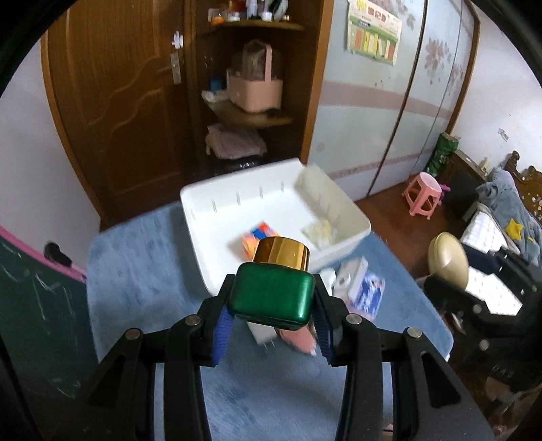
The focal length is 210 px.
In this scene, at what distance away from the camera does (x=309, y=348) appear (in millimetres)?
285

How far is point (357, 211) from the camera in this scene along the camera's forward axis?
1.255ft

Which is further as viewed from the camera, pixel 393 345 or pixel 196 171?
pixel 196 171

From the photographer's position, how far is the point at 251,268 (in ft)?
0.338

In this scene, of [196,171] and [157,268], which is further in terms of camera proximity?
[196,171]

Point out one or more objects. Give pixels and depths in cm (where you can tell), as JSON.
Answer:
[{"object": "white bin", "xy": [217, 244], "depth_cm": 41.5}, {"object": "compact", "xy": [447, 263]}, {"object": "pink stool", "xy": [425, 197], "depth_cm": 132.9}, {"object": "blue tablecloth", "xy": [136, 271], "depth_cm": 35.3}, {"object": "chalkboard", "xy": [30, 305]}, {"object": "multicoloured cube", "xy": [259, 237]}]

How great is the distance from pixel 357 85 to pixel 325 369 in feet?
3.340

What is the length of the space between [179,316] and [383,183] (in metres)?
1.749

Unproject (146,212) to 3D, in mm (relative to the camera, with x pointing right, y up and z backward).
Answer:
(-946, 104, -1372)

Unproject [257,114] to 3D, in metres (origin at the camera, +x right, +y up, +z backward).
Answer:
(-0.060, 0.476, -0.794)

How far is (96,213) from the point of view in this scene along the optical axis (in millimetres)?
1083

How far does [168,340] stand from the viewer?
0.062 meters

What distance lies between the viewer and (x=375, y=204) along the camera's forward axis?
1.528 m

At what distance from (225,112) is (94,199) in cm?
109.3

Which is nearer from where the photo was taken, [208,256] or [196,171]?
[208,256]

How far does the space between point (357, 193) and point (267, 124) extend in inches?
37.92

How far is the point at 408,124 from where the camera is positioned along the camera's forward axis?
43.60 inches

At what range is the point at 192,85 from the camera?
0.906 metres
